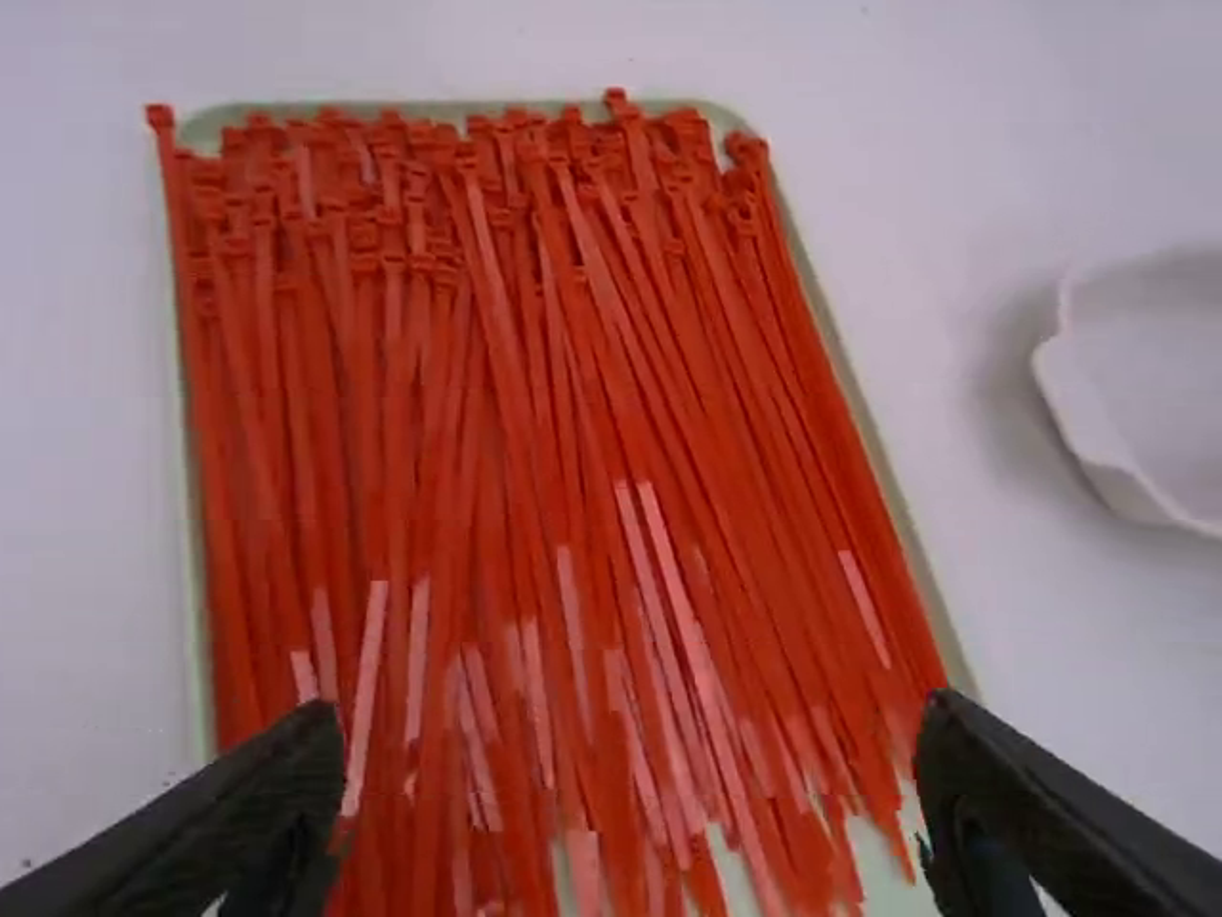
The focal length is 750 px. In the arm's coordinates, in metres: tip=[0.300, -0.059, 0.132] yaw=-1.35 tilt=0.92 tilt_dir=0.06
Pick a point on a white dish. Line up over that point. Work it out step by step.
White dish: pixel (1146, 402)
Going straight down, the gripper lands at: (527, 786)
Error right in the image ~ 0.299 m
Error up in the image ~ 0.177 m
Image right, in the arm's axes = (cos(yaw), sin(yaw)) = (cos(-1.35), sin(-1.35)) = (0.219, -0.976)
Image up, in the arm's axes = (-sin(yaw), cos(yaw)) = (0.976, 0.219)
Move = error right * image right + error up * image up = 0.299 * (0.219, -0.976) + 0.177 * (0.976, 0.219) = (0.238, -0.253) m
New position = tip + move = (0.300, -0.059) + (0.238, -0.253) = (0.538, -0.312) m
Distance to move = sqrt(0.238**2 + (-0.253)**2) = 0.347 m
Lined up to begin with (within 0.02 m)? 0.347 >= 0.02, so no
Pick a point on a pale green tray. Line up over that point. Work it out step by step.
Pale green tray: pixel (869, 518)
Going straight down, the gripper lands at: (527, 786)
Error right in the image ~ 0.132 m
Error up in the image ~ 0.100 m
Image right, in the arm's axes = (cos(yaw), sin(yaw)) = (cos(-1.35), sin(-1.35)) = (0.219, -0.976)
Image up, in the arm's axes = (-sin(yaw), cos(yaw)) = (0.976, 0.219)
Move = error right * image right + error up * image up = 0.132 * (0.219, -0.976) + 0.100 * (0.976, 0.219) = (0.127, -0.107) m
New position = tip + move = (0.300, -0.059) + (0.127, -0.107) = (0.427, -0.166) m
Distance to move = sqrt(0.127**2 + (-0.107)**2) = 0.166 m
Lined up to begin with (within 0.02 m)? 0.166 >= 0.02, so no
